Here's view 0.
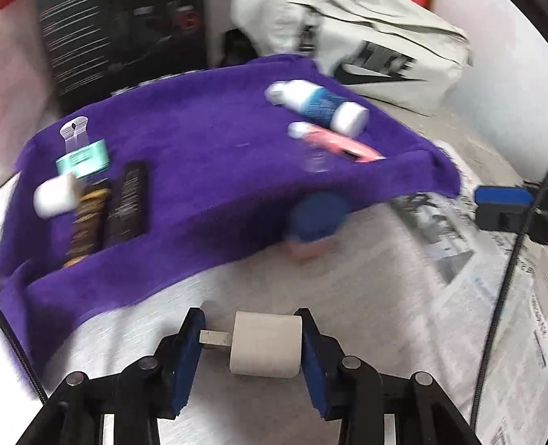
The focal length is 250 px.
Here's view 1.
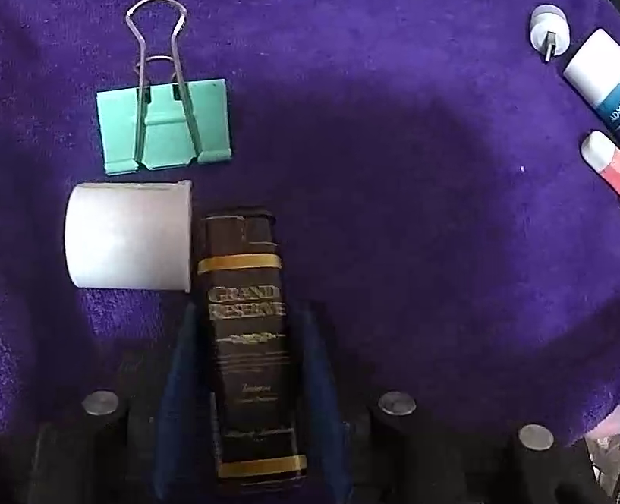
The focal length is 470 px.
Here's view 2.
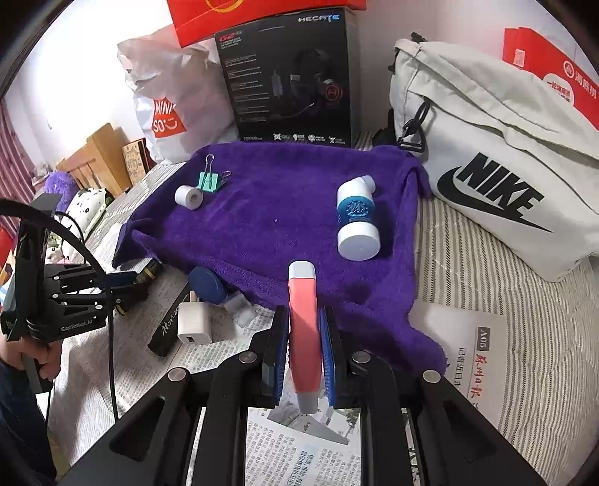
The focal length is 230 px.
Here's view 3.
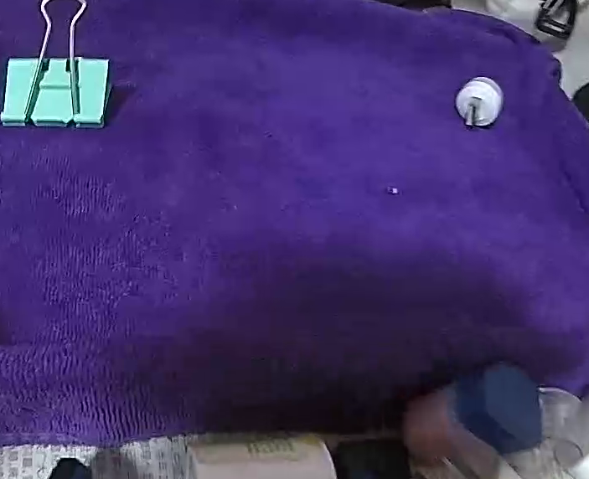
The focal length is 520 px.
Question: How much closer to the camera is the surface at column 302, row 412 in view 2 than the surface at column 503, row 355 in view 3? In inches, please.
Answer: 1.1 in

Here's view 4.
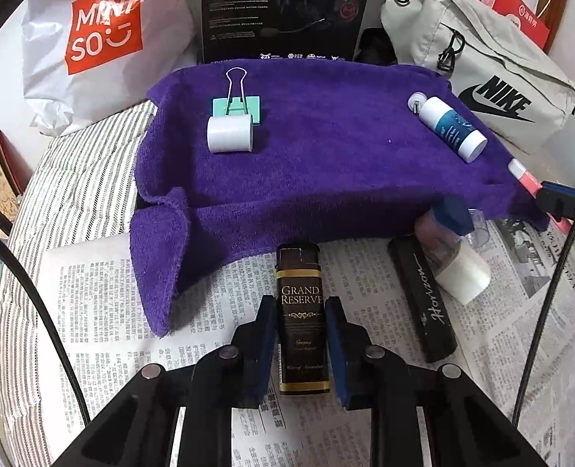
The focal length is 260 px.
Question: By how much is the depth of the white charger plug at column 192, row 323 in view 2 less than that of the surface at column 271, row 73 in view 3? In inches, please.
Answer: 3.3 in

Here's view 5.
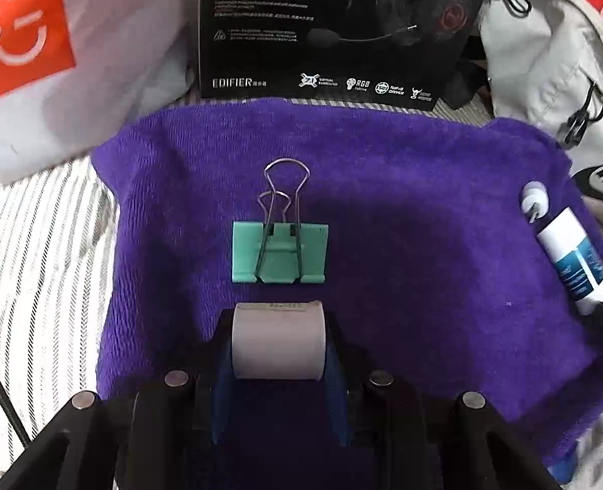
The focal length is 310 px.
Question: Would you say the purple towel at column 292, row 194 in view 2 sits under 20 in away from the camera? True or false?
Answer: true

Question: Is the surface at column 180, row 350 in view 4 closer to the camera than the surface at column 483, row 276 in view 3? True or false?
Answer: true

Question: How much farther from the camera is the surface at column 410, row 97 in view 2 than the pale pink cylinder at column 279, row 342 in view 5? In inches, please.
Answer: 3.6 in

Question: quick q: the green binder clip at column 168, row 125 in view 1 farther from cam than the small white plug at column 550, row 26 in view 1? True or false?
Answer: false

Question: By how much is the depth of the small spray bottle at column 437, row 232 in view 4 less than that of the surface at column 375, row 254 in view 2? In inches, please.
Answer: 2.2 in

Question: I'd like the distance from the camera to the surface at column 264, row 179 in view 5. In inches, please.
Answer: 6.4 in

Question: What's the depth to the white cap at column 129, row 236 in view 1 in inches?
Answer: 4.2 in

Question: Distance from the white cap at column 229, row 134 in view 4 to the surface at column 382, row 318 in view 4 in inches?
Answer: 6.0 in

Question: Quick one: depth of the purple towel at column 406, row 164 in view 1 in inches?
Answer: 6.5 in

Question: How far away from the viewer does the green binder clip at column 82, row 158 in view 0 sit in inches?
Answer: 6.4 in

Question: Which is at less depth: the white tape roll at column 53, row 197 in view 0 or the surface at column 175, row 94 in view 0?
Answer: the white tape roll at column 53, row 197 in view 0

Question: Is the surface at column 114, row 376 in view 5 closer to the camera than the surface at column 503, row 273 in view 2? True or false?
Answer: true

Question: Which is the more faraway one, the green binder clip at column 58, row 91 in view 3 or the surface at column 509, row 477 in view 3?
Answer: the green binder clip at column 58, row 91 in view 3

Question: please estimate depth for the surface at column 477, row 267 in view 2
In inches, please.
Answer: 7.3 in

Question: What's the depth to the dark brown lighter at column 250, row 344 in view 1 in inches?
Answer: 4.6 in

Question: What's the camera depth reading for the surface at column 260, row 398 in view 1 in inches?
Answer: 4.4 in

